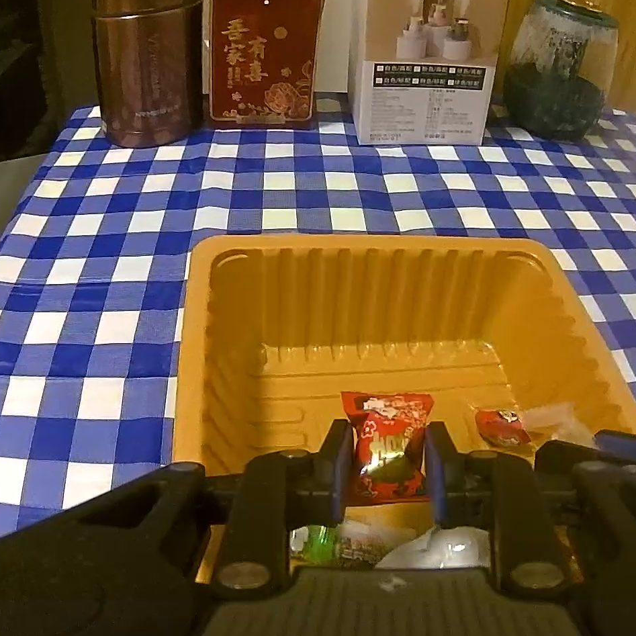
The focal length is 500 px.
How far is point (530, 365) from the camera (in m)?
0.290
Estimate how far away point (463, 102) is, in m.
0.466
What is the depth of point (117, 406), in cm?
24.8
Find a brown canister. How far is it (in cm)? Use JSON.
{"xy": [150, 46], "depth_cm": 37.3}
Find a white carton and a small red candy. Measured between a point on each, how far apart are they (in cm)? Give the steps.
White carton: at (427, 49), depth: about 41.9 cm
Small red candy: at (502, 422), depth: about 25.8 cm
Offset across the image: about 30.2 cm
Depth offset = 41.9 - 25.8 = 16.1 cm
Total distance = sqrt(offset across the image^2 + depth offset^2) = sqrt(30.2^2 + 16.1^2) = 34.2 cm
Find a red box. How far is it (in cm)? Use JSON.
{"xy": [264, 49], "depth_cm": 41.8}
